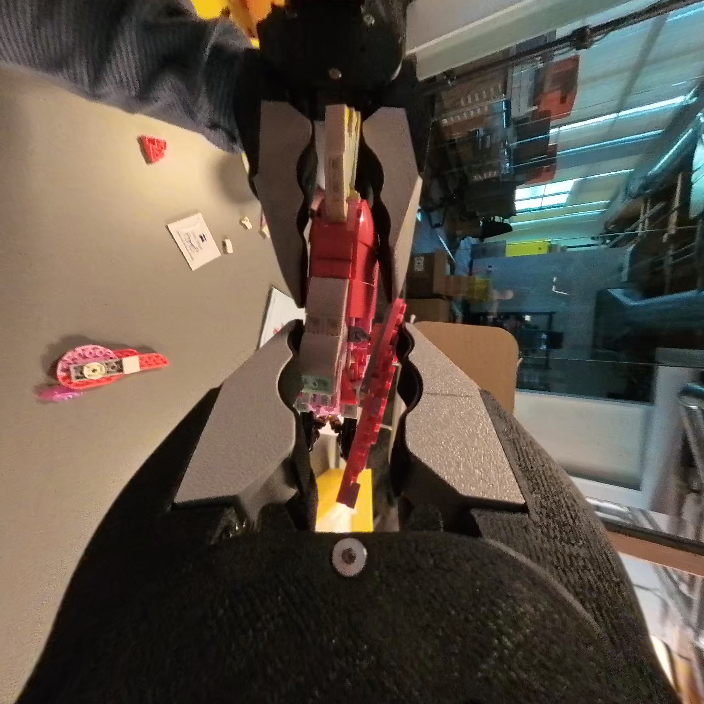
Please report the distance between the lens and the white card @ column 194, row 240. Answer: The depth is 37.3 centimeters.
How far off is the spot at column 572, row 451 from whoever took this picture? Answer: I'd estimate 361.0 centimeters.
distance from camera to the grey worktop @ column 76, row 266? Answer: Somewhere near 27.6 centimeters.
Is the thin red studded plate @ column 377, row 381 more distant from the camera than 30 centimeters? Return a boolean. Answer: false
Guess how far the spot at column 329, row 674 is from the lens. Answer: Somewhere near 3.9 centimeters.
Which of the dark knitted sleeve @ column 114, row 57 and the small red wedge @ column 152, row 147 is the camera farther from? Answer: Probably the small red wedge.
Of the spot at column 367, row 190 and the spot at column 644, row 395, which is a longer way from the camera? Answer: That would be the spot at column 644, row 395.
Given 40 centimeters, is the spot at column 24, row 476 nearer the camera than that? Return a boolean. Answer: true
